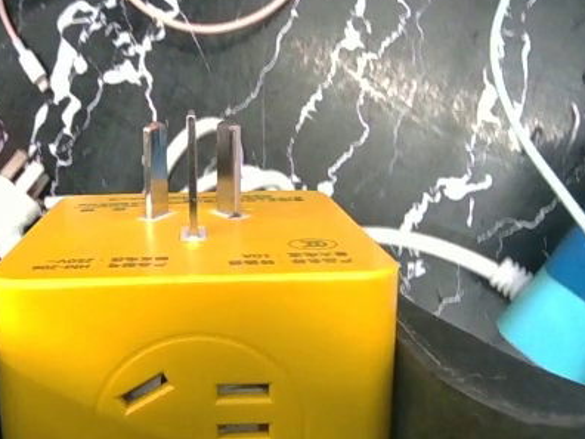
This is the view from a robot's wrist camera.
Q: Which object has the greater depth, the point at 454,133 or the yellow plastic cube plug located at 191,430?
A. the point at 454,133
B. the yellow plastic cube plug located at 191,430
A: A
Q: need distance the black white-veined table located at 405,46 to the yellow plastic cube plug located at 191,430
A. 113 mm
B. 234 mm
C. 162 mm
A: B
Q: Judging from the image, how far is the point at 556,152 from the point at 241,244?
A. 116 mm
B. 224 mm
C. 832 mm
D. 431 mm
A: B
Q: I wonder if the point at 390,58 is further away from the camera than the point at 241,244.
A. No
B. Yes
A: B
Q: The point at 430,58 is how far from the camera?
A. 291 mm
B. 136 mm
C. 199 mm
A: A
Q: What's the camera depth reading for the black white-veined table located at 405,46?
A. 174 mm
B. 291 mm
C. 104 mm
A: B
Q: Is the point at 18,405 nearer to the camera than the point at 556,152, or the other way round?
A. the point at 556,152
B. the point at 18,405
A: B
